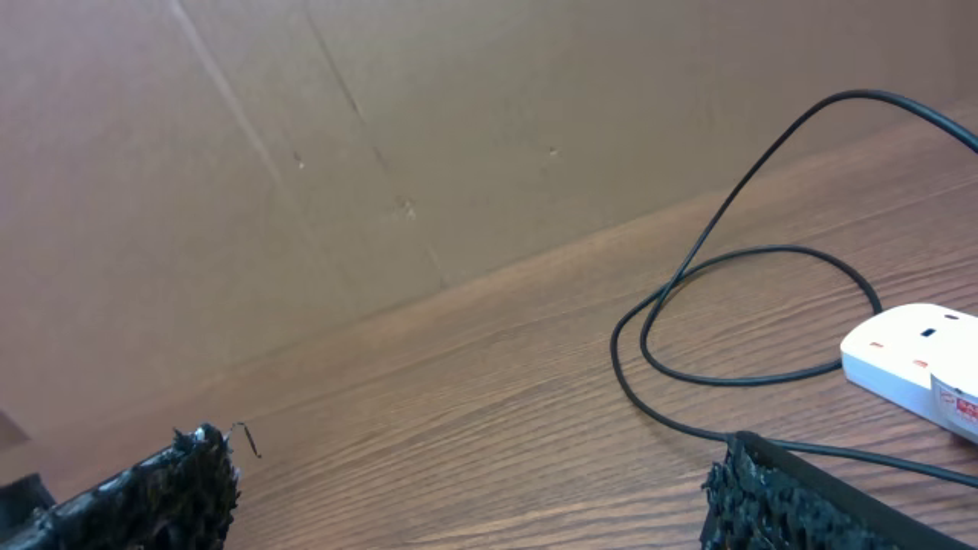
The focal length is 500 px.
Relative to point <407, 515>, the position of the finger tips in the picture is higher.
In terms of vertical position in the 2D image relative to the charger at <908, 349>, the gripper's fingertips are further down.
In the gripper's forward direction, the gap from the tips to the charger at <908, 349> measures 15 cm.
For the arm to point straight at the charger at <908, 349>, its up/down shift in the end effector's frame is 8 cm down.
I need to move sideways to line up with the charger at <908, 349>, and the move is 23 cm to the right.
